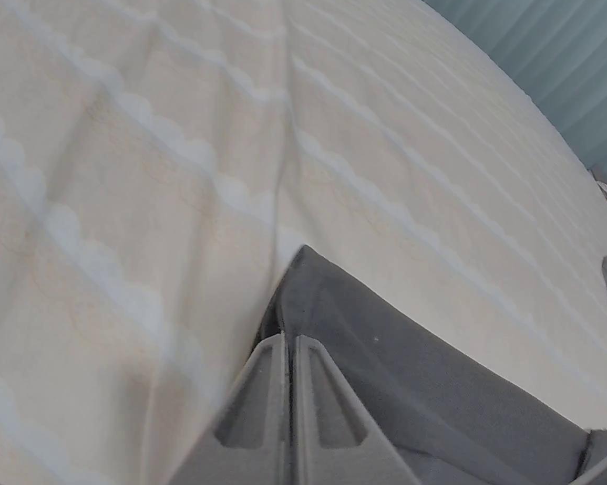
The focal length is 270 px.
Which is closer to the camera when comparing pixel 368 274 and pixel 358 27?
pixel 368 274

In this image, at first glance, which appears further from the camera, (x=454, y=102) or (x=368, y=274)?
(x=454, y=102)

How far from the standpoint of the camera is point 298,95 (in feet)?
0.644

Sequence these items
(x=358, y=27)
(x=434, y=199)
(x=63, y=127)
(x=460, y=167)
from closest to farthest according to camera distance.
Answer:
(x=63, y=127)
(x=434, y=199)
(x=460, y=167)
(x=358, y=27)

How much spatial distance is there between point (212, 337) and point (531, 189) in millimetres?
458

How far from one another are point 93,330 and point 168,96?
14.3 centimetres

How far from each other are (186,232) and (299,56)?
20.1cm

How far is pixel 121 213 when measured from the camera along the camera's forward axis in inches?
4.57

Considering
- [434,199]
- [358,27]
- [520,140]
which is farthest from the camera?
[520,140]

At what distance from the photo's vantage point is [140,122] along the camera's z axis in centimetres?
13.4

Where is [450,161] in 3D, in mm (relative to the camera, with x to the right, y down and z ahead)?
(152, -80, 253)

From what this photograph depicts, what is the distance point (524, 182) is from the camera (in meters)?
0.334

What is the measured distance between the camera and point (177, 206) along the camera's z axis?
0.129 metres

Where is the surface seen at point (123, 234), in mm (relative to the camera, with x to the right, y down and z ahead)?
(-84, -2, 113)

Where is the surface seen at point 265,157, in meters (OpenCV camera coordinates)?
(-0.023, -0.051, 0.157)

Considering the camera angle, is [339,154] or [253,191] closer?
[253,191]

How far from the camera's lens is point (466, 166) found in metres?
0.266

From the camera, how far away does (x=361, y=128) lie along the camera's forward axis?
212 millimetres

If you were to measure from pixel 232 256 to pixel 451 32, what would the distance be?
0.973 meters

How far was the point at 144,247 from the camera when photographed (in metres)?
0.116

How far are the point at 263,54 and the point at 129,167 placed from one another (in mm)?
156

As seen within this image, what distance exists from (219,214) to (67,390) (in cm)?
10.7

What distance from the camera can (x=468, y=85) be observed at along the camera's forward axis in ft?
1.355
